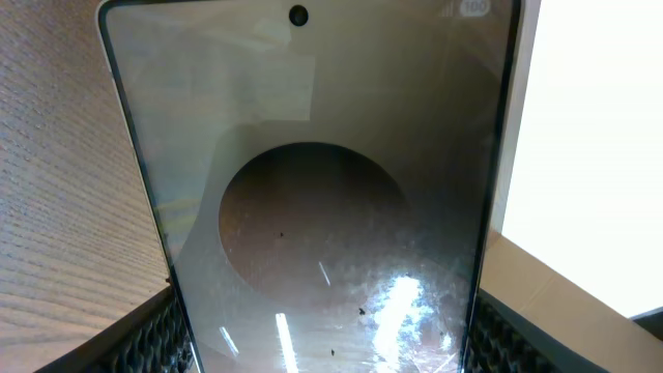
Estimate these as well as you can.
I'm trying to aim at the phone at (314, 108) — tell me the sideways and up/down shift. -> left: 0.003 m; up: 0.055 m
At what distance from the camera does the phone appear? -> about 0.076 m
